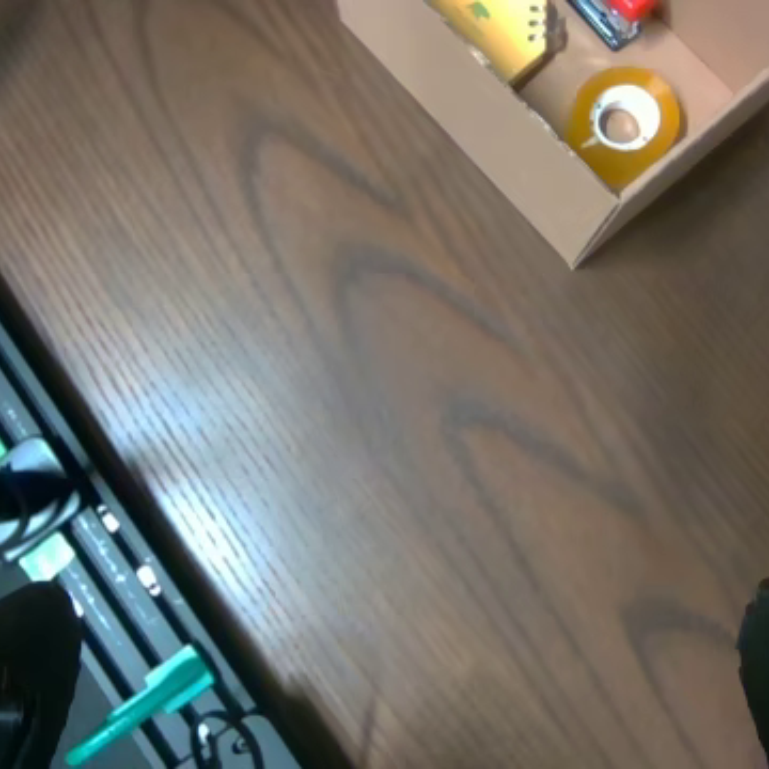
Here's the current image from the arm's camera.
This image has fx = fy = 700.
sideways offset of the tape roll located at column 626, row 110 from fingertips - 11.7 cm right.
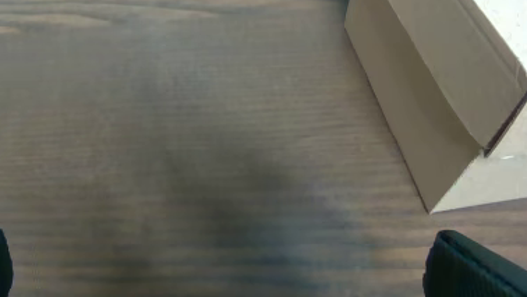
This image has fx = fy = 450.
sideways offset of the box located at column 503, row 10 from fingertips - 10.1 cm right.
